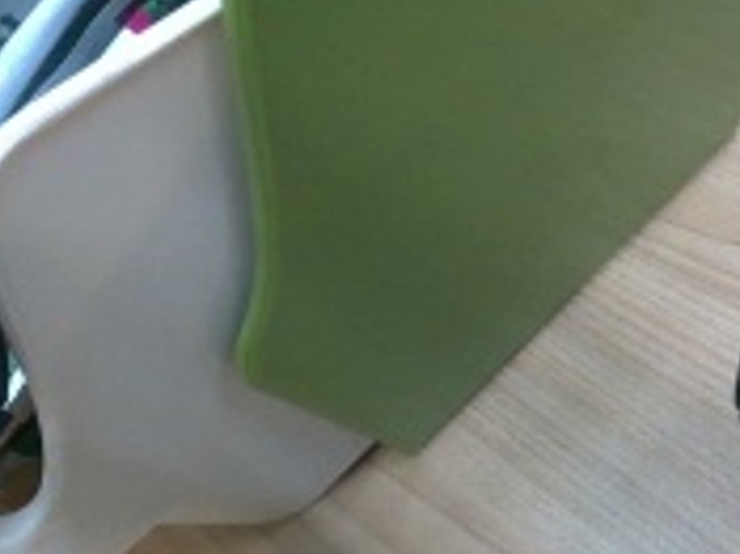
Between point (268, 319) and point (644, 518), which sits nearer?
point (268, 319)

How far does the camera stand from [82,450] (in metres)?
0.101

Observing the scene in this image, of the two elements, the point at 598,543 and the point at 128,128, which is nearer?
the point at 128,128

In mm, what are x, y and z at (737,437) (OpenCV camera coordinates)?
(69, 30, 184)

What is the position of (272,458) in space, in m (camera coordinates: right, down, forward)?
(-0.017, 0.030, 0.156)

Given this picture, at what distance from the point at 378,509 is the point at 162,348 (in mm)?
90

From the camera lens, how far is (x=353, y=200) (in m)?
0.120

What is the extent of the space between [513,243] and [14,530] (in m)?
0.096

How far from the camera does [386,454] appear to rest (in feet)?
0.616

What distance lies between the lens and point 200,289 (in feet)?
0.332

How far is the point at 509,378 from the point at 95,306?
0.397 feet

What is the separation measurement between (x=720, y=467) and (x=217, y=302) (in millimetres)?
112

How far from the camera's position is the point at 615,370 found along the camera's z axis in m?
0.195

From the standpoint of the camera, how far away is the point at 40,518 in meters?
0.102

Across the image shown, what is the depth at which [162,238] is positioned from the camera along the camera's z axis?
3.63 inches

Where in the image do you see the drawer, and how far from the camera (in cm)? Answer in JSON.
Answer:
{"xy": [128, 260], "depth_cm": 9.0}

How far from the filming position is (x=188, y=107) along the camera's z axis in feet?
0.279

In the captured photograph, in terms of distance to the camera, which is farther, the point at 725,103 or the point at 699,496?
the point at 725,103
